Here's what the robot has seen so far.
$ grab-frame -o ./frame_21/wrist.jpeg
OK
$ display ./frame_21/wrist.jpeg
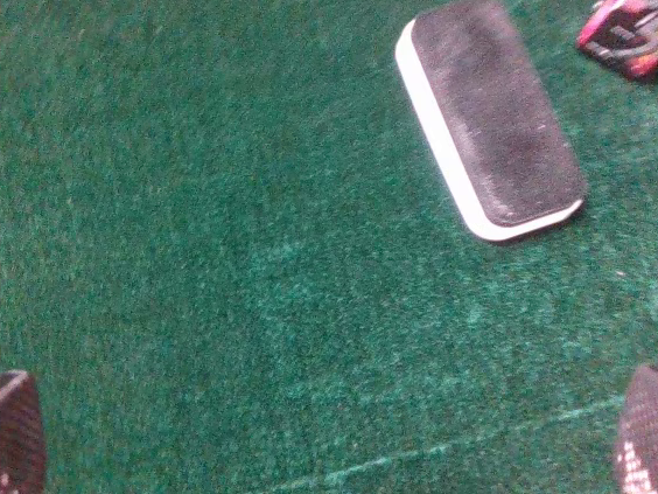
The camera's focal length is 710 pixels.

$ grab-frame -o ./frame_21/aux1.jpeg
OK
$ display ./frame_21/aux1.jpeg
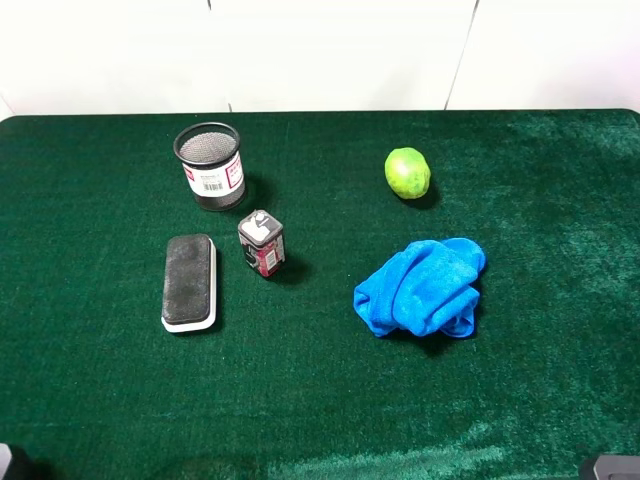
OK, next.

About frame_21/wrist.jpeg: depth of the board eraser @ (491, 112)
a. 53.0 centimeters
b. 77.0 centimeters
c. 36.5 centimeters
c

